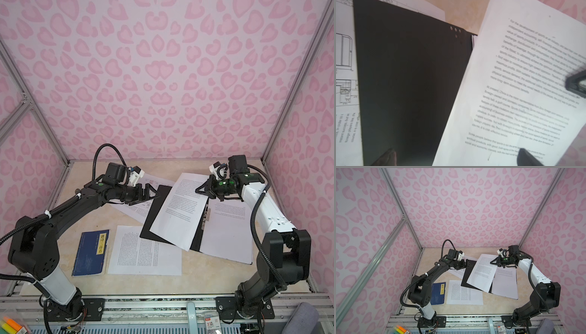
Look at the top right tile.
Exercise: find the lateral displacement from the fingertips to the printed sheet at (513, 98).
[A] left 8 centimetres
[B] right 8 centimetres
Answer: B
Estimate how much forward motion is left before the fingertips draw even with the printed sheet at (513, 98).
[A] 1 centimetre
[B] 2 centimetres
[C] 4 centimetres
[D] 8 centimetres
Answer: D
